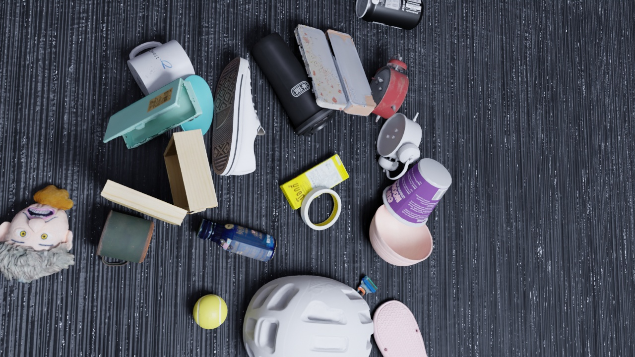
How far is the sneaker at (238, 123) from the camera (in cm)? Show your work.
Edge pixels: (238, 57), (238, 175)
Real size across the line of sight ≈ 24.3 cm
Size in pixels = 175 - 57 = 118 px
Focal length ≈ 460 px
Depth = focal length × real size / size in pixels = 460 × 24.3 / 118 = 94.7 cm
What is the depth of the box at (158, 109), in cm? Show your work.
Edge pixels: (103, 139), (195, 94)
Real size across the line of sight ≈ 18.4 cm
Size in pixels = √((195 - 103)² + (139 - 94)²) = 102 px
Depth = focal length × real size / size in pixels = 460 × 18.4 / 102 = 83.0 cm
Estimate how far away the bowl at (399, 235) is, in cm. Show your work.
Edge pixels: (370, 225), (430, 253)
Real size across the line of sight ≈ 15.1 cm
Size in pixels = √((430 - 370)² + (253 - 225)²) = 66 px
Depth = focal length × real size / size in pixels = 460 × 15.1 / 66 = 105.2 cm
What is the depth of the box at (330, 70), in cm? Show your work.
Edge pixels: (297, 25), (368, 115)
Real size across the line of sight ≈ 24.6 cm
Size in pixels = √((368 - 297)² + (115 - 25)²) = 115 px
Depth = focal length × real size / size in pixels = 460 × 24.6 / 115 = 98.4 cm
